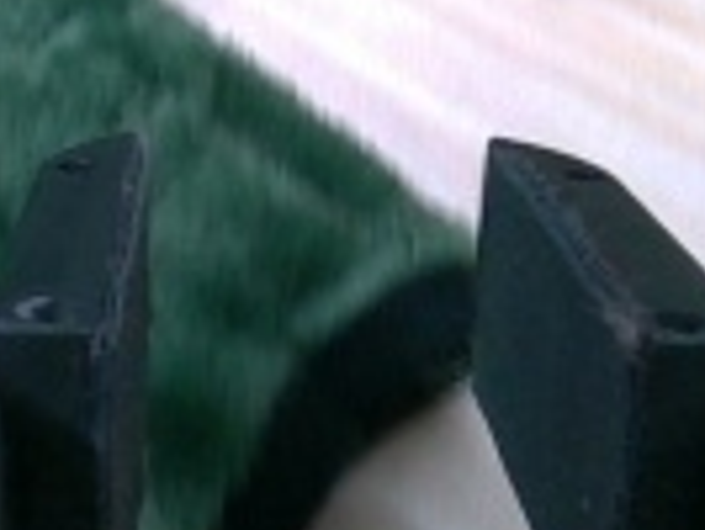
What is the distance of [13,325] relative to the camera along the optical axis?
0.229ft

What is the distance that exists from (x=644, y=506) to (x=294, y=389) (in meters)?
0.049

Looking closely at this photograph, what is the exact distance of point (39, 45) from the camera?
146 millimetres

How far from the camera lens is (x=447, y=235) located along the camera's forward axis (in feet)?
0.438

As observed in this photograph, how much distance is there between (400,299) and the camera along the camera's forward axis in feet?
0.428

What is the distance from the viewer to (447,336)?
0.428 feet

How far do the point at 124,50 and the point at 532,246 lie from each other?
73mm

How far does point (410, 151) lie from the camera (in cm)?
16.3

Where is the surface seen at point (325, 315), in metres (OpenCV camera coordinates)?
(-0.003, 0.005, 0.131)

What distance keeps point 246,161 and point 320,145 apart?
0.54 inches

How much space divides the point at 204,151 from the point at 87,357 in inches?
2.61

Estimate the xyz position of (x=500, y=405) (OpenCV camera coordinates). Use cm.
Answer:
(1.2, 1.1, 10.0)

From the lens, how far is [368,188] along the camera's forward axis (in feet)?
0.471

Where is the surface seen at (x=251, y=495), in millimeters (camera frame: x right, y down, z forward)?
(-11, 24, 122)

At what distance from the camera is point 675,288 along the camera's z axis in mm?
80

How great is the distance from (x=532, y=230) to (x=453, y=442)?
59mm

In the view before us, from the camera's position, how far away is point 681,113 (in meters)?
0.167

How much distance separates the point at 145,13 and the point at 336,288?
4.7cm
